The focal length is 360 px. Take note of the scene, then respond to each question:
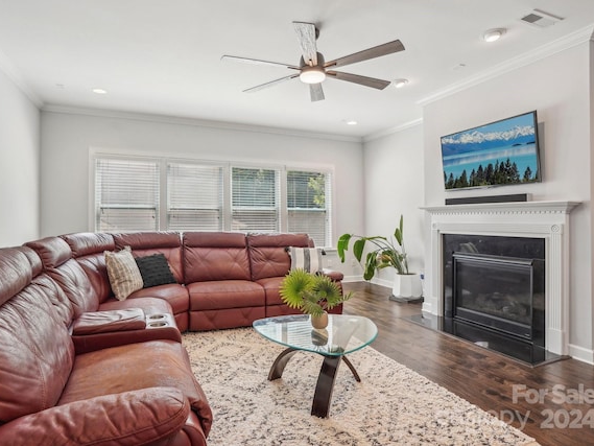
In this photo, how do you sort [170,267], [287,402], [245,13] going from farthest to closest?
[170,267]
[245,13]
[287,402]

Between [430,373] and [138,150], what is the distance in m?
4.66

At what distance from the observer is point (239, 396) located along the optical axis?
7.63ft

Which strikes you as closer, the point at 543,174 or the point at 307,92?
the point at 543,174

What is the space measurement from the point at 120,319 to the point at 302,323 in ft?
4.16

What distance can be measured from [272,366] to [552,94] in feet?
11.0

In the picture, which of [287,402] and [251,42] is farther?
[251,42]

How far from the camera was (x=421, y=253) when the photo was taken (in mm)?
5511

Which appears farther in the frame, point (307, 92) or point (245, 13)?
point (307, 92)

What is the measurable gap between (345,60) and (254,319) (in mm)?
2613

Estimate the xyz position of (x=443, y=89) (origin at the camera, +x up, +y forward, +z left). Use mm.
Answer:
(1569, 4267, -1712)

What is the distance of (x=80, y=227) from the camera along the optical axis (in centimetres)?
490

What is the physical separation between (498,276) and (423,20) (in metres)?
2.56

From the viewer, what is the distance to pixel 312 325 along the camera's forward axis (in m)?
2.52

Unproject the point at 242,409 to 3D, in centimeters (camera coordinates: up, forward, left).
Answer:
(-113, 215, 33)

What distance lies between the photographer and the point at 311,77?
2843mm

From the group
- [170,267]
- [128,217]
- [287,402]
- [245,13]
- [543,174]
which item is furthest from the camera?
[128,217]

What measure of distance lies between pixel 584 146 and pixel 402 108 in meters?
2.35

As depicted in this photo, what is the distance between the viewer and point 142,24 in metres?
2.80

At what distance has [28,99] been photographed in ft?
13.9

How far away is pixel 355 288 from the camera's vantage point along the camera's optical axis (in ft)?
19.7

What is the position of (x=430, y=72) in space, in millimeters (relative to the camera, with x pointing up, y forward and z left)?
(1575, 3803, -1397)

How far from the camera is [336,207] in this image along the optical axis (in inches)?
260
